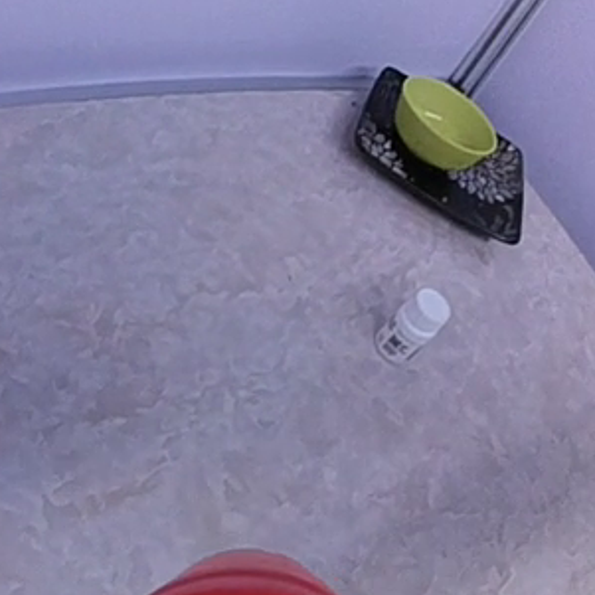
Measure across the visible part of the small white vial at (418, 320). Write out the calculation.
True size ≈ 6.3 cm
Edge pixels: (383, 356), (442, 297)
Size in the image = √((442 - 383)² + (356 - 297)²) = 83 px
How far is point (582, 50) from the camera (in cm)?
73.5
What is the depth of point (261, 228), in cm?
55.1
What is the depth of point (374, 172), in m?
0.652
